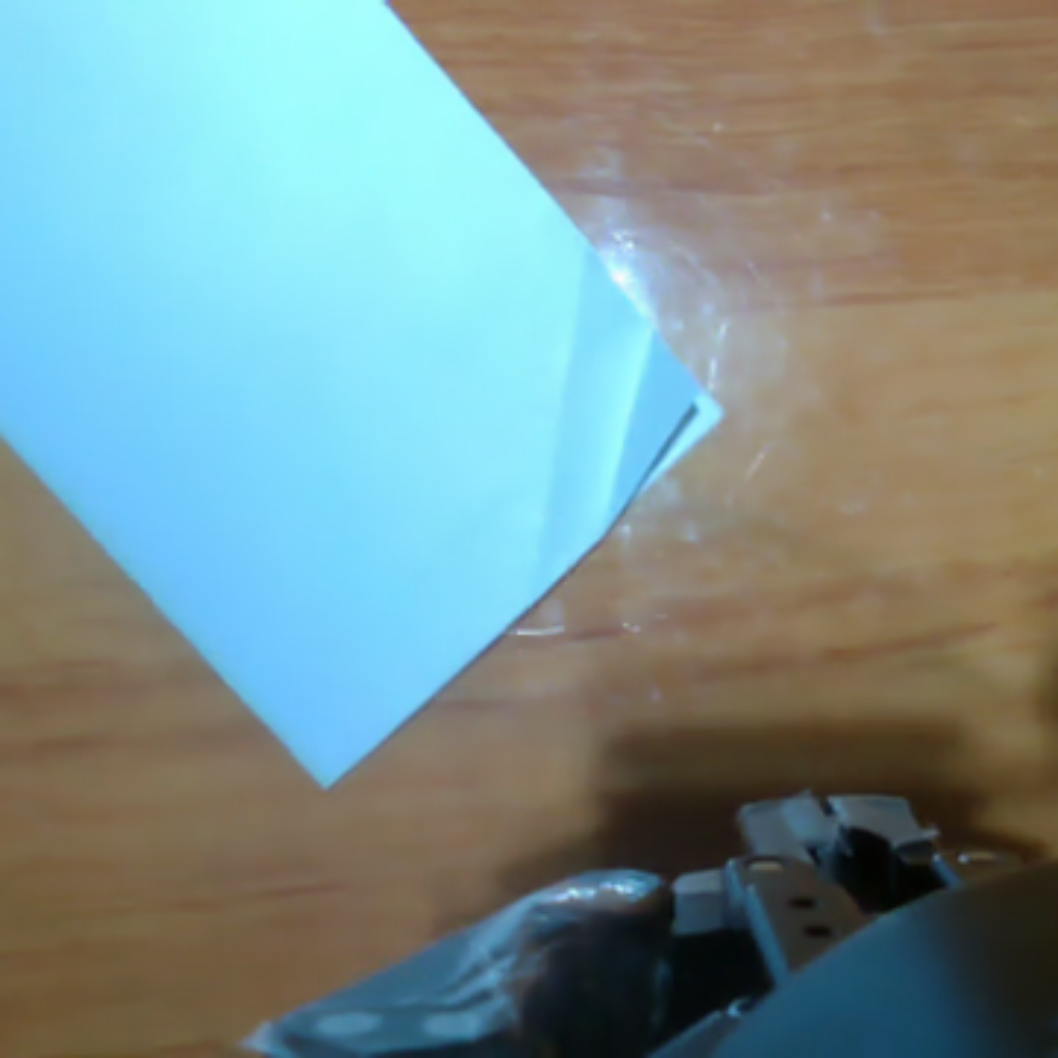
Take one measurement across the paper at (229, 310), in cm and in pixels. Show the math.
Actual size ~ 15.1 cm
Endpoints: (44, 477), (464, 100)
Size in pixels = sqrt((464 - 44)**2 + (477 - 100)**2) = 564 px
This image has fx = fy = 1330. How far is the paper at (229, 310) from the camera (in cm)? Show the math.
Depth = focal length * actual size / size in pixels = 1330 * 15.1 / 564 = 35.6 cm
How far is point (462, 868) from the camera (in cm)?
35.7
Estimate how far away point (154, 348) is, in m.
0.357
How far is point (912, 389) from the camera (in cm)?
35.4
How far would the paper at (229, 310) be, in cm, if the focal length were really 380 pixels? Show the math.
Depth = focal length * actual size / size in pixels = 380 * 15.1 / 564 = 10.2 cm
